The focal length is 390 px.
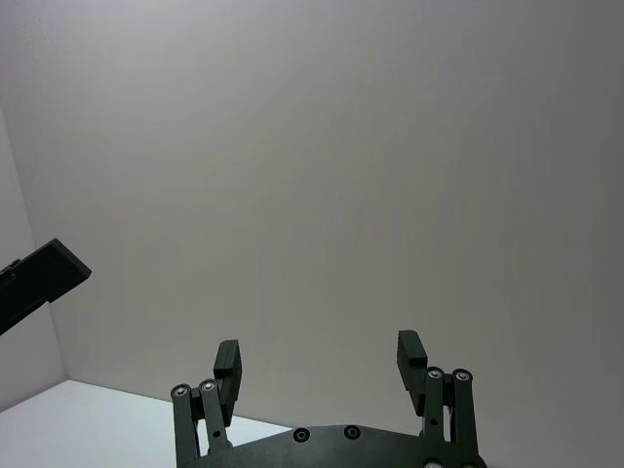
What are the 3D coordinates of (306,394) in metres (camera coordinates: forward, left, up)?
(0.538, 0.005, -0.225)

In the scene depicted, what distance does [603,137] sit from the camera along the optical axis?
1.070ft

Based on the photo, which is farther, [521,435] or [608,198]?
[521,435]

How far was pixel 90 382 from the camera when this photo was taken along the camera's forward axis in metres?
0.80

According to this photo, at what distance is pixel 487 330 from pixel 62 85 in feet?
2.47

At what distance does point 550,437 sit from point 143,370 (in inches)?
25.20

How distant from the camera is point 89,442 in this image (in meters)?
0.59

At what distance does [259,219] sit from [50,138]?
0.48 m

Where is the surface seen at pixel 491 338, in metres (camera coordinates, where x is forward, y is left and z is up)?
(0.402, -0.192, -0.110)

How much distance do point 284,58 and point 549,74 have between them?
0.914 ft

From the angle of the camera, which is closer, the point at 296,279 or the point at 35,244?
the point at 296,279

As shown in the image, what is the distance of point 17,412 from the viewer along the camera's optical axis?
2.355 ft

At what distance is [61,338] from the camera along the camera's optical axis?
82.1cm

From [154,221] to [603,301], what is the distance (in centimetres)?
58.8

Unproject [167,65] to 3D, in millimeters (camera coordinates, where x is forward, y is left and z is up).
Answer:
(540, 202, 239)

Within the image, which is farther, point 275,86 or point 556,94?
point 275,86

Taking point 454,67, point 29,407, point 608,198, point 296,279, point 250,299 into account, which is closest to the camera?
point 608,198

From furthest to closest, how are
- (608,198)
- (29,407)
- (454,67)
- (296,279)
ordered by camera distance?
(29,407)
(296,279)
(454,67)
(608,198)

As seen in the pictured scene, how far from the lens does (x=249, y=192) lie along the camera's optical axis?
51.7 cm

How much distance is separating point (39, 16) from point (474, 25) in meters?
0.70

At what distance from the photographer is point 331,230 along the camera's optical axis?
47.0 cm

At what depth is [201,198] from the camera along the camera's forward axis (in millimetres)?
560

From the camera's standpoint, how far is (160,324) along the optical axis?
657mm
